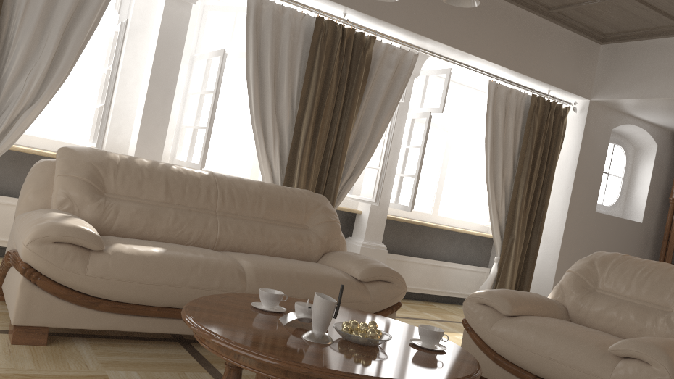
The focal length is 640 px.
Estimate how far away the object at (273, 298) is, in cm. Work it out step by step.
Opposite edges: (259, 298), (287, 298)
True span ≈ 11.4 cm
Span in pixels = 287 - 259 = 28 px
Distance = focal length × true span / span in pixels = 640 × 11.4 / 28 = 260.6 cm
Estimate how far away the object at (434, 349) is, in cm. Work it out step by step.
Opposite edges: (409, 342), (445, 350)
True span ≈ 14.5 cm
Span in pixels = √((445 - 409)² + (350 - 342)²) = 37 px
Distance = focal length × true span / span in pixels = 640 × 14.5 / 37 = 250.8 cm
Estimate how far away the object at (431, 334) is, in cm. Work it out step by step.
Opposite edges: (419, 334), (444, 334)
True span ≈ 10.3 cm
Span in pixels = 444 - 419 = 25 px
Distance = focal length × true span / span in pixels = 640 × 10.3 / 25 = 263.7 cm
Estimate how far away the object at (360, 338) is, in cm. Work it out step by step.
Opposite edges: (333, 326), (391, 338)
True span ≈ 22.3 cm
Span in pixels = √((391 - 333)² + (338 - 326)²) = 59 px
Distance = focal length × true span / span in pixels = 640 × 22.3 / 59 = 241.9 cm
